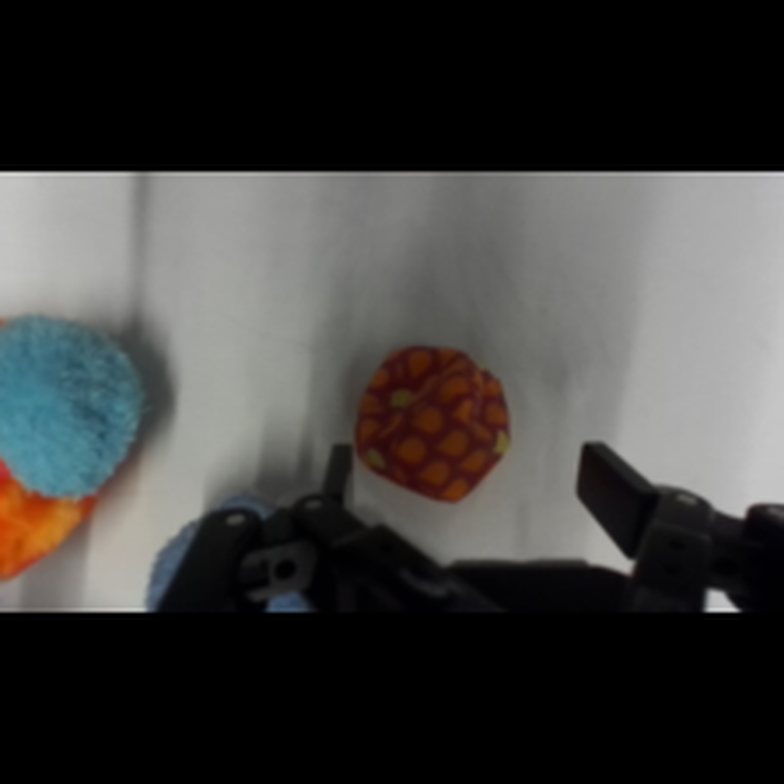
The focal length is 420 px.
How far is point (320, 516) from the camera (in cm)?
10.2
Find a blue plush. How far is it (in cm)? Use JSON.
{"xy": [68, 397], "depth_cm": 15.7}
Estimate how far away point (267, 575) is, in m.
0.097
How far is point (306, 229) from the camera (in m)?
0.206
